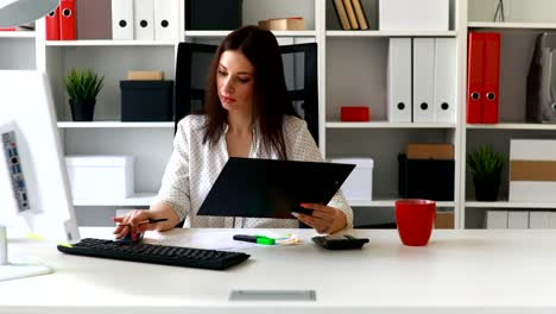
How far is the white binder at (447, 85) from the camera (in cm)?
336.1
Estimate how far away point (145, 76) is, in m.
3.461
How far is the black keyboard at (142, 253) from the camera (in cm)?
153.2
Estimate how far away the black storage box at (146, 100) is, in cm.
344.5
